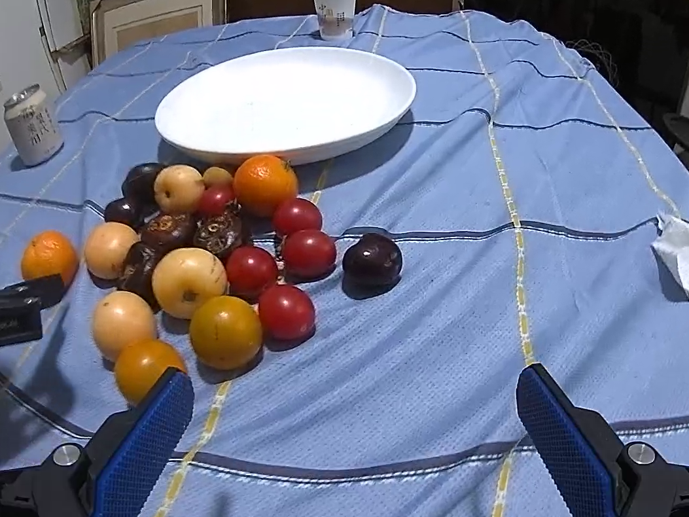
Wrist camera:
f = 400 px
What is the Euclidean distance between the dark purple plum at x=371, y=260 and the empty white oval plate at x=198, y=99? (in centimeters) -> 31
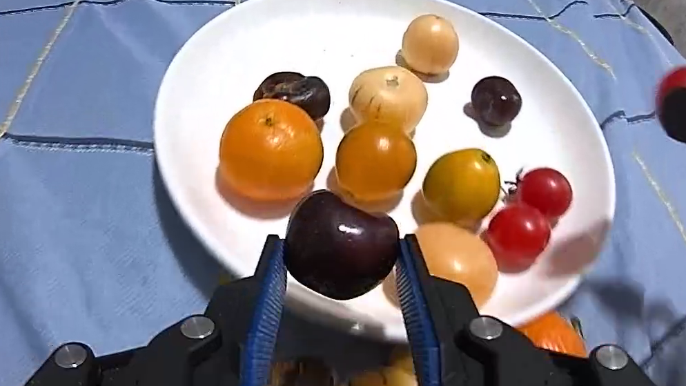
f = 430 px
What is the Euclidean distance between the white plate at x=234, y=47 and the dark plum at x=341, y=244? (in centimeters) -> 18
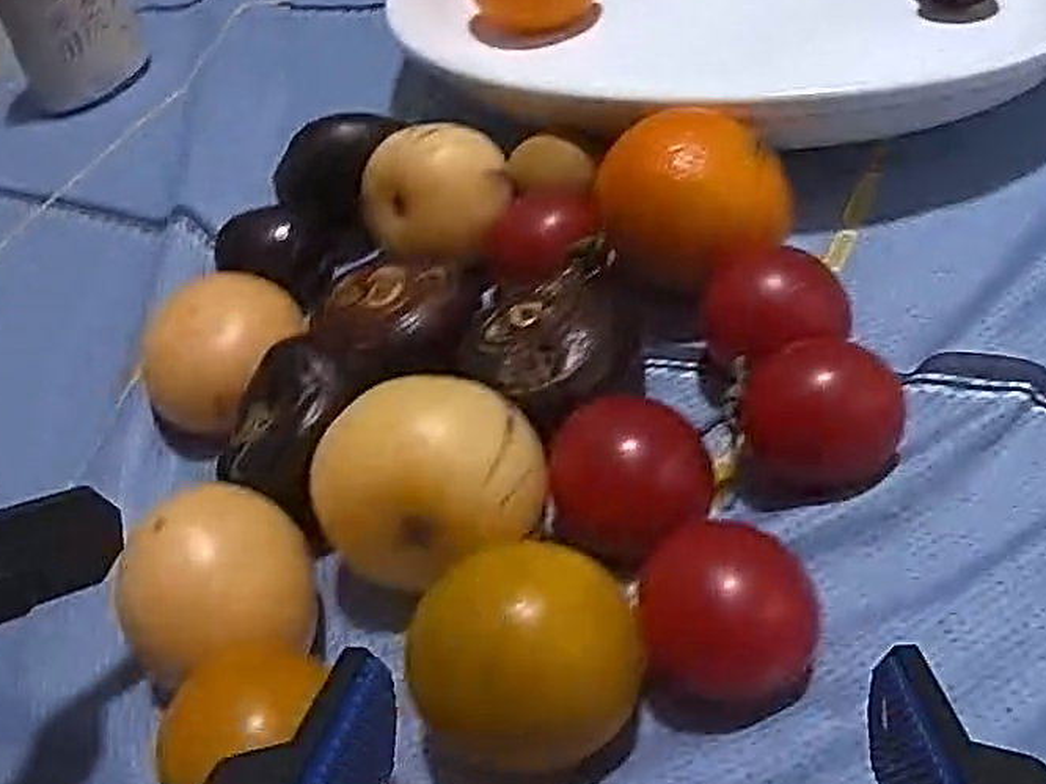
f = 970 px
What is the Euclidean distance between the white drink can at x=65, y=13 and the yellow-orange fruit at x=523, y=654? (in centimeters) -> 40
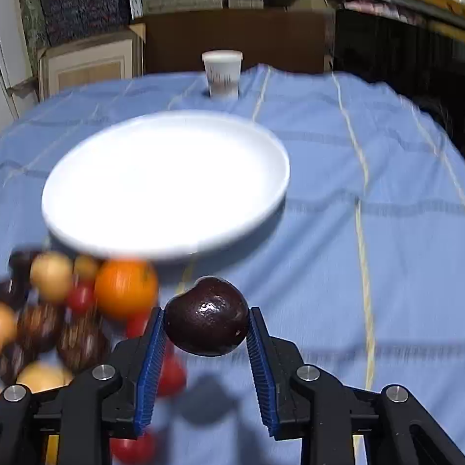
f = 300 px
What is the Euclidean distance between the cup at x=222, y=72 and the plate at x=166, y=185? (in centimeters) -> 29
